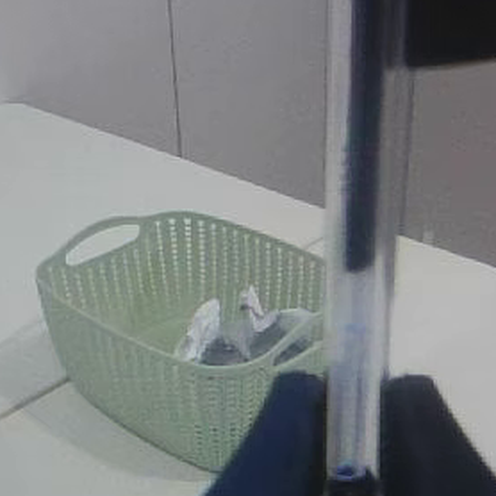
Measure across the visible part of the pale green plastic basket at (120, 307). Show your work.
Physical size ≈ 17.1 cm
Opposite edges: (94, 402), (263, 235)
Size in pixels = √((263 − 94)² + (402 − 235)²) = 238 px
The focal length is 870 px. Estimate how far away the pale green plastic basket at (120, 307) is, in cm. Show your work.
Distance from the camera = focal length × physical size ÷ size in pixels = 870 × 17.1 ÷ 238 = 62.5 cm
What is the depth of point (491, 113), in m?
2.002
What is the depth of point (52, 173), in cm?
100.9
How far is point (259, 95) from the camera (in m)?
1.693
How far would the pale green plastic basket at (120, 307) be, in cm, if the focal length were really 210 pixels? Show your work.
Distance from the camera = focal length × physical size ÷ size in pixels = 210 × 17.1 ÷ 238 = 15.1 cm
